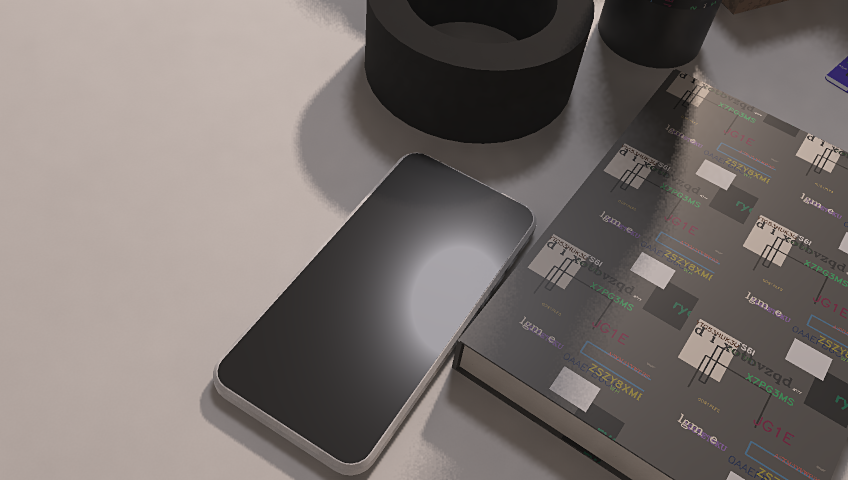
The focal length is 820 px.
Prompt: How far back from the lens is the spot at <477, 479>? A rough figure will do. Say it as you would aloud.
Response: Thirty-one centimetres

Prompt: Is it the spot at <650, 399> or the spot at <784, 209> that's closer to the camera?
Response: The spot at <650, 399>

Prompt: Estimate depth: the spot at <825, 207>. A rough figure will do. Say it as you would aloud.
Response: Thirty-seven centimetres

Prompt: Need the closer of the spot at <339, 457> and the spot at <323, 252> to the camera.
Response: The spot at <339, 457>

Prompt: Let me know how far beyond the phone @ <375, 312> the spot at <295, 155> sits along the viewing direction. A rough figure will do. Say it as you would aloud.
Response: Six centimetres

